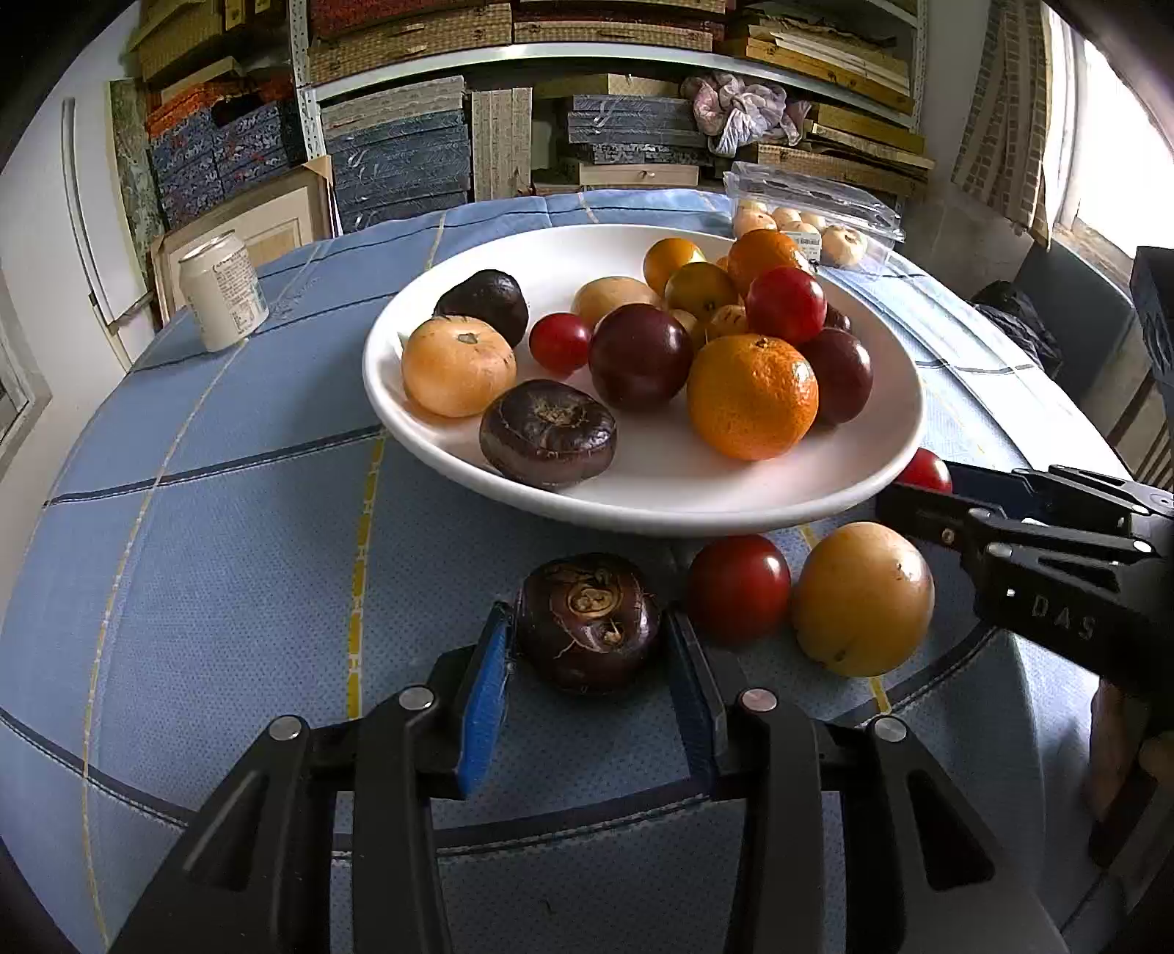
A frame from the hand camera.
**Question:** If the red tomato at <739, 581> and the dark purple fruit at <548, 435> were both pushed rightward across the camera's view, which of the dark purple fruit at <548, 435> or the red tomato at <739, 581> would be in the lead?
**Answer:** the red tomato

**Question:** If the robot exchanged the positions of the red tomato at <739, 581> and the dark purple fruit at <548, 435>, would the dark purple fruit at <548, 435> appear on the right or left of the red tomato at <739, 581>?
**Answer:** right

